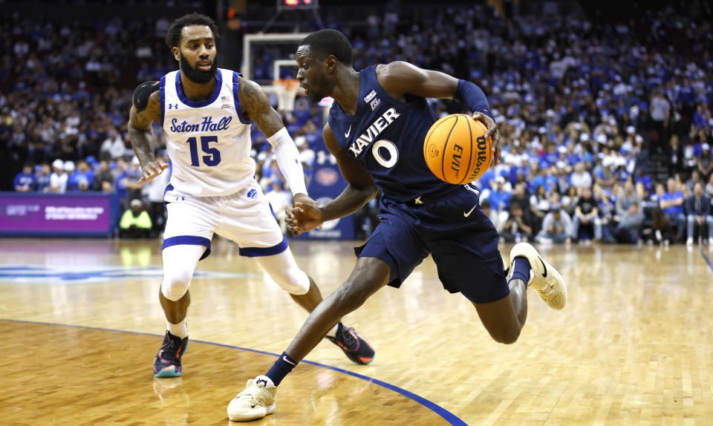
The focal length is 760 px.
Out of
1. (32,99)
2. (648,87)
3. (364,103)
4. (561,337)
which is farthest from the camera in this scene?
(32,99)

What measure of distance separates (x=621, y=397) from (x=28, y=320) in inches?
204

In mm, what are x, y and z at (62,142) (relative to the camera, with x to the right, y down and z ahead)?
(-8721, -2084, 22609)

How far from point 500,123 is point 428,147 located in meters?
17.1

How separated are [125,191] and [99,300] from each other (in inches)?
428

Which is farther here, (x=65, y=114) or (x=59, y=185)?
(x=65, y=114)

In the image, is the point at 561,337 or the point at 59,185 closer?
the point at 561,337

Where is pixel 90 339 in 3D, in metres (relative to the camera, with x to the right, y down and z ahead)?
(-2.12, 1.01, 6.05)

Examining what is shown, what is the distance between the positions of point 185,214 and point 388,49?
884 inches

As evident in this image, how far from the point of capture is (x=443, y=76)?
4.08m

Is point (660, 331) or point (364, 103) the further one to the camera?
point (660, 331)

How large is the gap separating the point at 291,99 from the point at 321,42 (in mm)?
15504

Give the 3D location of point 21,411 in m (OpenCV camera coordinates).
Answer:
(-1.76, 1.04, 3.99)

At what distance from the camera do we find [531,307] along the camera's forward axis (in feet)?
25.9

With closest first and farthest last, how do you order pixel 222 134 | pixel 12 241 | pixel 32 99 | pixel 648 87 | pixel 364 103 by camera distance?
pixel 364 103 → pixel 222 134 → pixel 12 241 → pixel 648 87 → pixel 32 99

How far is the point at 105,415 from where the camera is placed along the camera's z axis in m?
3.96

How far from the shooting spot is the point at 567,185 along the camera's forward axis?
17281mm

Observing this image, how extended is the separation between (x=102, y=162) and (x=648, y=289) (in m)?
14.5

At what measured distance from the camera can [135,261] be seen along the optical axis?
12.8m

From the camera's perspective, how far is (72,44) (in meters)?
28.3

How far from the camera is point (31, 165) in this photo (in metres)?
21.5

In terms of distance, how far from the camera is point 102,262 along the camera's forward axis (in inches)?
501

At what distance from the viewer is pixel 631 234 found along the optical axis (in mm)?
16656
